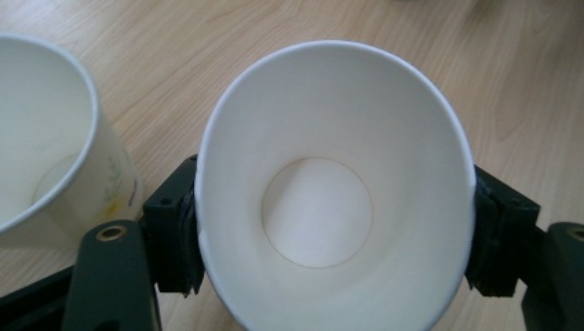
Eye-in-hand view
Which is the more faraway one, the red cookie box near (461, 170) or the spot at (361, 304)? red cookie box not visible
Please report the distance between the lens and the white paper cup near (331, 200). Don't use digits. thirteen centimetres
